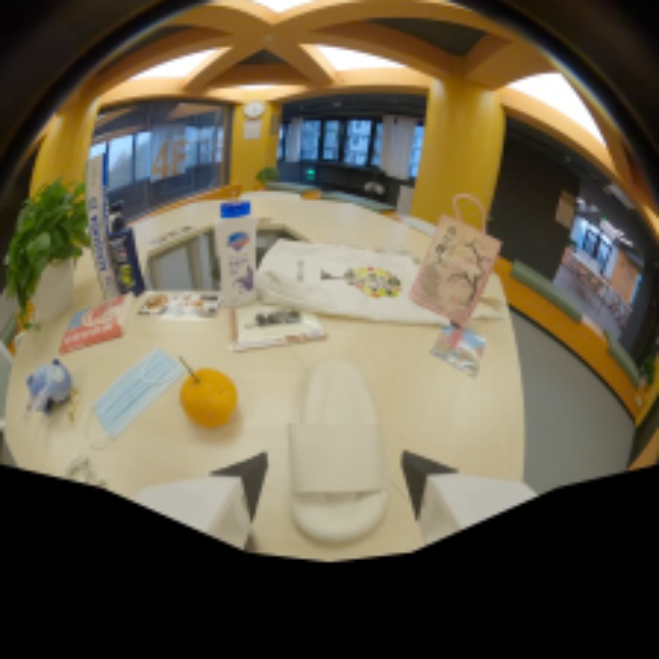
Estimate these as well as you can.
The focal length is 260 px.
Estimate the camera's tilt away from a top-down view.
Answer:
~51°
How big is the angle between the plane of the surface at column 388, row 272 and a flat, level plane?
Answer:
~3°
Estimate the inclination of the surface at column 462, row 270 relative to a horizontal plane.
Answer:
~68°
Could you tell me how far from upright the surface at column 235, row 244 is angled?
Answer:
~4°
